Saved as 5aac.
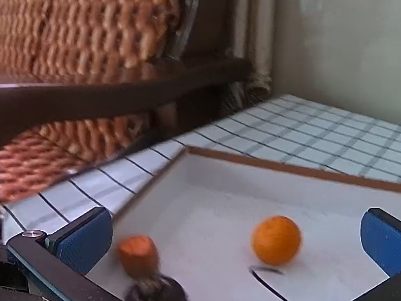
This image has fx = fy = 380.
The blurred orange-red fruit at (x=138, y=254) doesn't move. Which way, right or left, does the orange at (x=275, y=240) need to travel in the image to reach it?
Left
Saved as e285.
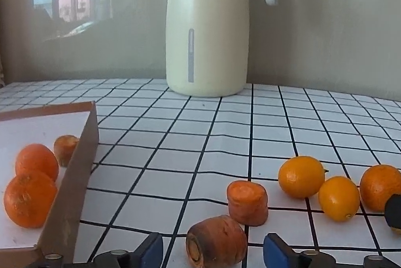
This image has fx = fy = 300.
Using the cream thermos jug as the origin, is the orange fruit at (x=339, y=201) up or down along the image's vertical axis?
Down
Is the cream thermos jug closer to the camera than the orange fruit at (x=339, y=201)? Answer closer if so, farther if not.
Farther
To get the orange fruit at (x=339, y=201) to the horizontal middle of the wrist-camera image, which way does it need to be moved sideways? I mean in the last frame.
Left
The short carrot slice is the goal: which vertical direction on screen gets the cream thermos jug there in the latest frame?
Down
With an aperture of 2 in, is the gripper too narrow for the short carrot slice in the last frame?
No
